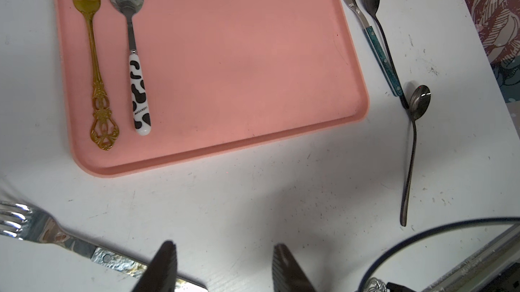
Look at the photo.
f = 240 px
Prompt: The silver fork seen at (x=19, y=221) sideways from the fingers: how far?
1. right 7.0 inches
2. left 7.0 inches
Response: 2

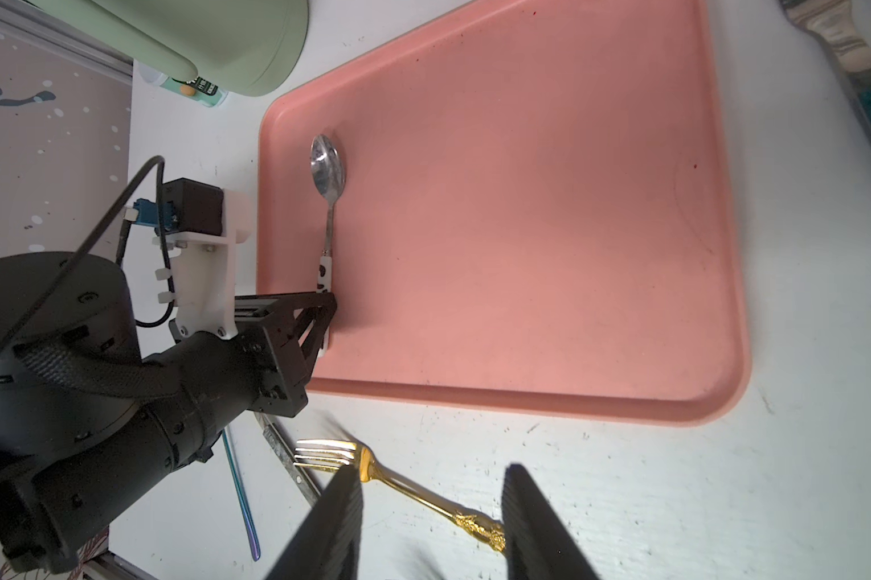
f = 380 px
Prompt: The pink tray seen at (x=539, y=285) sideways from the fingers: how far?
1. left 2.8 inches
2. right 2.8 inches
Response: 2

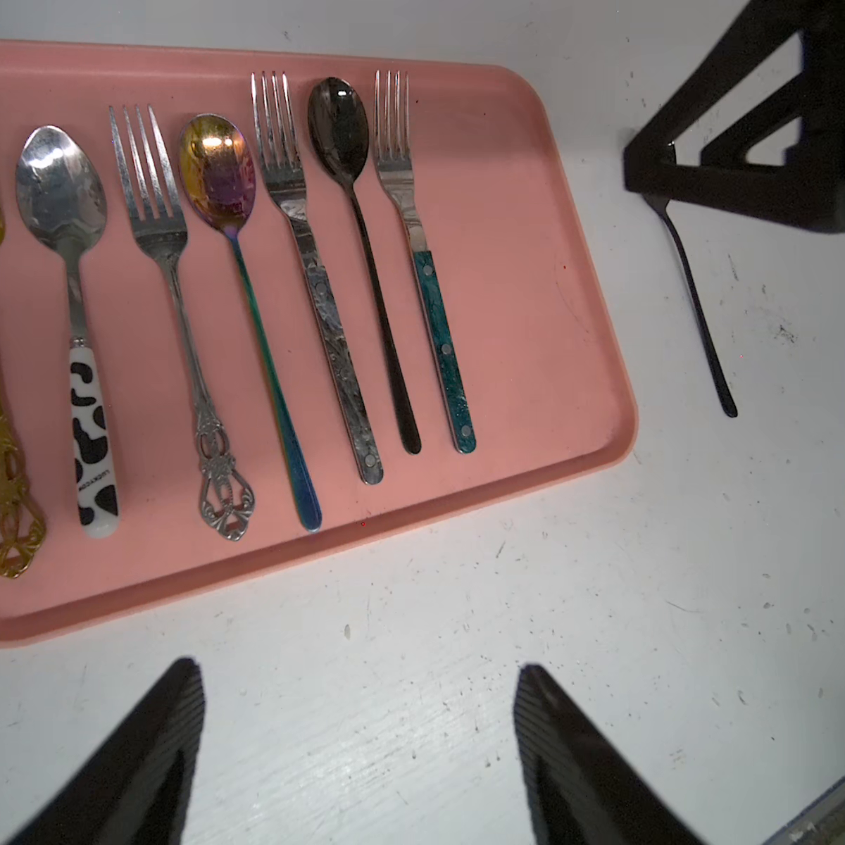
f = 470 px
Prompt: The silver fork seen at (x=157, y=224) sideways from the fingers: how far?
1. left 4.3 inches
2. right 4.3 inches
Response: 1

